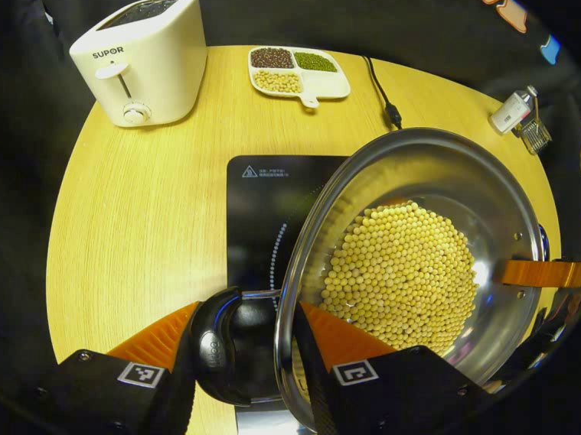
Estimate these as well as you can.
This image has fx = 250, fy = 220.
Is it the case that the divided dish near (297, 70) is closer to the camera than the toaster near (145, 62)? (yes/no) no
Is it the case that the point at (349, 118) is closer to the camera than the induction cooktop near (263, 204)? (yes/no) no
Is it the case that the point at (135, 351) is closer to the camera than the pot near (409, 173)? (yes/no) yes
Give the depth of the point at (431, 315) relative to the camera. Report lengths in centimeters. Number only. 19.4
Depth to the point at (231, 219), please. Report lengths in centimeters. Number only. 19.6
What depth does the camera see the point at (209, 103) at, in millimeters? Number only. 290
